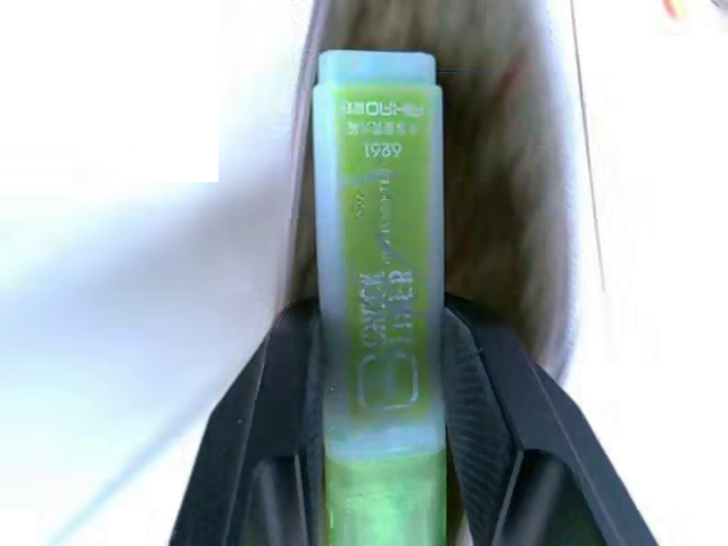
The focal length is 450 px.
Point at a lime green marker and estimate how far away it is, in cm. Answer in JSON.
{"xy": [375, 240], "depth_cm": 8.7}
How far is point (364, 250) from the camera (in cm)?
8.6
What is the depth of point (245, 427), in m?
0.060
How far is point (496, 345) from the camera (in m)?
0.072
